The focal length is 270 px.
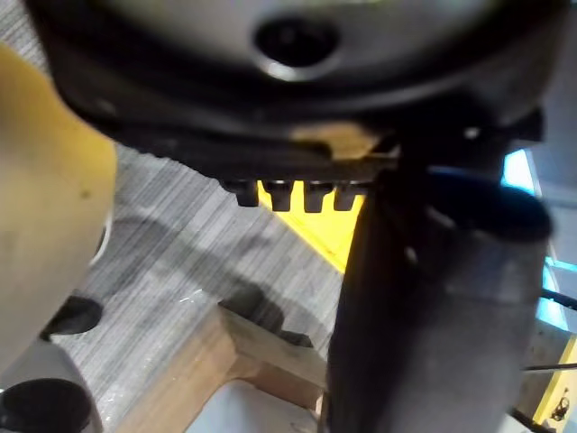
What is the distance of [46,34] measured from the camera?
40mm

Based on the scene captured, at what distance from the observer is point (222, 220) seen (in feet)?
2.204

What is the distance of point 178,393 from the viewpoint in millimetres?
576

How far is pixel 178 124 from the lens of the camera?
0.166ft

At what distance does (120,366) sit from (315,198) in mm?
750

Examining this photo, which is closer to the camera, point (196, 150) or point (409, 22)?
point (409, 22)

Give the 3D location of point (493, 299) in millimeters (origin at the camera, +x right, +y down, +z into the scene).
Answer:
(30, 11, 42)

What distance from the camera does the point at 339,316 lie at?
65mm

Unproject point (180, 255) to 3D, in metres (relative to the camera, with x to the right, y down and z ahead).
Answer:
(-0.286, 0.061, 0.642)

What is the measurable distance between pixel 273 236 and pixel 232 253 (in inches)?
4.95

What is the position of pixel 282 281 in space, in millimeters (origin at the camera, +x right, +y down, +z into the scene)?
(-56, 161, 835)

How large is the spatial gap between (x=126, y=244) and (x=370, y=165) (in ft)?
2.115

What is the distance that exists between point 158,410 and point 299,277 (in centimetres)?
48.5

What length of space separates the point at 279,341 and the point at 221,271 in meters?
0.248

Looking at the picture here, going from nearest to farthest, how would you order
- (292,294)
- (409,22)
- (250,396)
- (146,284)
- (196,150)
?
(409,22), (196,150), (250,396), (146,284), (292,294)

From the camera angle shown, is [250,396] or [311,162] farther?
[250,396]

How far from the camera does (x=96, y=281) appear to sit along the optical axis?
56.4 centimetres

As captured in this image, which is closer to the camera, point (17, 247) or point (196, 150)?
point (196, 150)

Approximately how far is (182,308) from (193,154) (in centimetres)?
71.0

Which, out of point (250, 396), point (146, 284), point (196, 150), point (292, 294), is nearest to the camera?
point (196, 150)

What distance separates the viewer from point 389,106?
0.047 metres

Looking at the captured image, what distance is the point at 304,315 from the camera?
3.087 feet

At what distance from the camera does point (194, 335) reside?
66.5 cm
